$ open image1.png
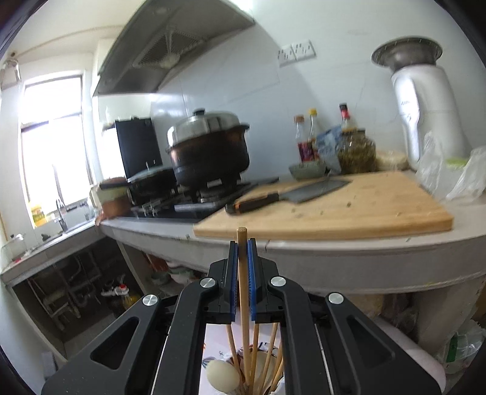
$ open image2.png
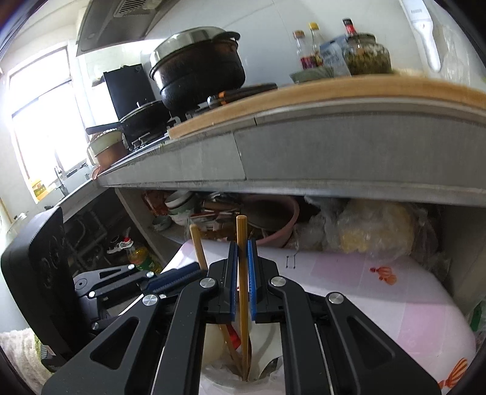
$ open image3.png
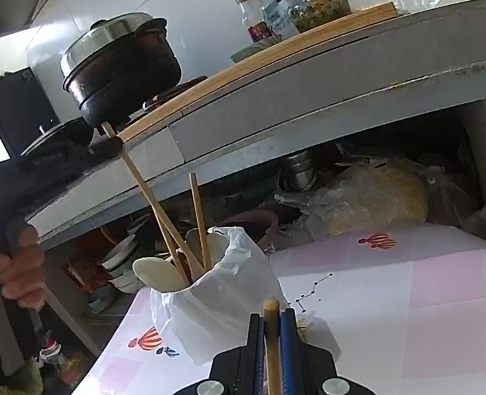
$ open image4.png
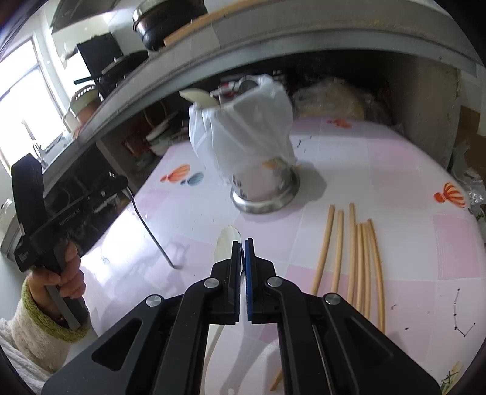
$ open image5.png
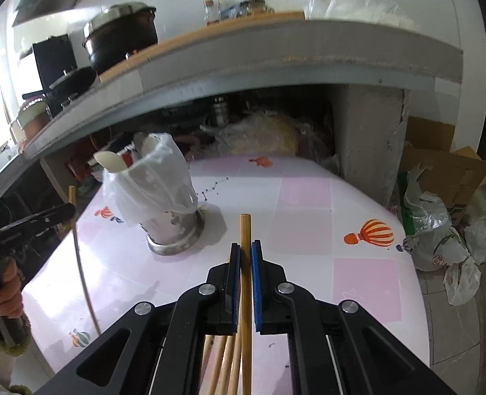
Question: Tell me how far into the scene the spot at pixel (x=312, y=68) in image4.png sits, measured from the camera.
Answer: Roughly 23.1 in from the viewpoint.

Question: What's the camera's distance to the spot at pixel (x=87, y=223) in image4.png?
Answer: About 47.4 in from the camera.

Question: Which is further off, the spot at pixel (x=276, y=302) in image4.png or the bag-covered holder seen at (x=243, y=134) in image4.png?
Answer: the bag-covered holder seen at (x=243, y=134) in image4.png

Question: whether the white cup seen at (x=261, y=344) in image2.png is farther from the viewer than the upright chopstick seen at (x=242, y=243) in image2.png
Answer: Yes.

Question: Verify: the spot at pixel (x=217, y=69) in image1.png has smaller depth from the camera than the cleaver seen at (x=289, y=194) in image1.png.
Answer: No.

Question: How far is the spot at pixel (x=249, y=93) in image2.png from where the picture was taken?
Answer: Estimated at 9.8 in.

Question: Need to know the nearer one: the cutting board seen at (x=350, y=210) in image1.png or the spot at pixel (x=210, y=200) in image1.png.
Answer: Going with the cutting board seen at (x=350, y=210) in image1.png.

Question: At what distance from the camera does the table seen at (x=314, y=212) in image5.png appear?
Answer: 13.3 in from the camera.

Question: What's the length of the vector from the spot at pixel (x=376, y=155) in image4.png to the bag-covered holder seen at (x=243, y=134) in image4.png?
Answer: 10.1 in

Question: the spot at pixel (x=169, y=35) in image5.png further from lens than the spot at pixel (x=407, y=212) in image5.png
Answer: Yes.

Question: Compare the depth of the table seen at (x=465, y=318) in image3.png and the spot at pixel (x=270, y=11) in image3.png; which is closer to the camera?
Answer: The table seen at (x=465, y=318) in image3.png, I think.

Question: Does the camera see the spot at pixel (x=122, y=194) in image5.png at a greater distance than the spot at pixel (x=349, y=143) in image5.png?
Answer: No.

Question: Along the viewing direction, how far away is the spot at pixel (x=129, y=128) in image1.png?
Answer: 41.3 in, roughly.

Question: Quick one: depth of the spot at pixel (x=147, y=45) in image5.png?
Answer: I'd estimate 20.2 in.

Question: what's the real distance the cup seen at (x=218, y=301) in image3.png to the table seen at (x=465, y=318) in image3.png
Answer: approx 10.3 in

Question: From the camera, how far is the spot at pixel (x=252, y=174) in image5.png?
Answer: Somewhere near 17.9 in.

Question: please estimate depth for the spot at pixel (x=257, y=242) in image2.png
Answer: 18.9 in from the camera.

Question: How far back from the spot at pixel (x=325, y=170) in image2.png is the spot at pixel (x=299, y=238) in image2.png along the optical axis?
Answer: Roughly 11.1 in.

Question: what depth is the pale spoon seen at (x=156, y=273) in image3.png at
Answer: 12.7 in or so.

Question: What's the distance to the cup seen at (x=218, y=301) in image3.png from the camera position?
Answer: I'd say 11.6 in.

